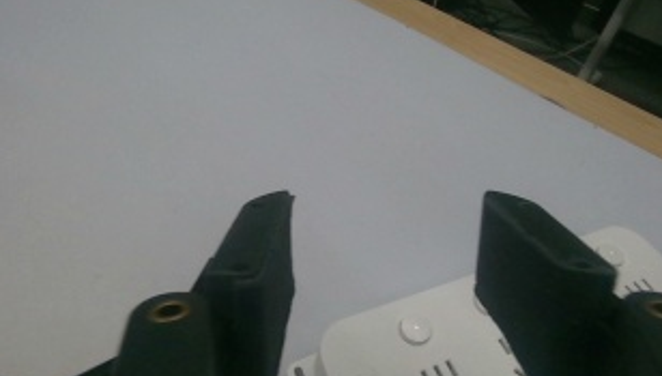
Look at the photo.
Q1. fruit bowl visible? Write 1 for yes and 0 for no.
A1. 0

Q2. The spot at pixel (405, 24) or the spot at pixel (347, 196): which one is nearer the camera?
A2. spot at pixel (347, 196)

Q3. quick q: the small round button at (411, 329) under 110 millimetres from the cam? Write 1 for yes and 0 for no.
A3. 0

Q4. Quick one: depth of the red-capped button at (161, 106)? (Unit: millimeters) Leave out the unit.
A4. no red-capped button in view

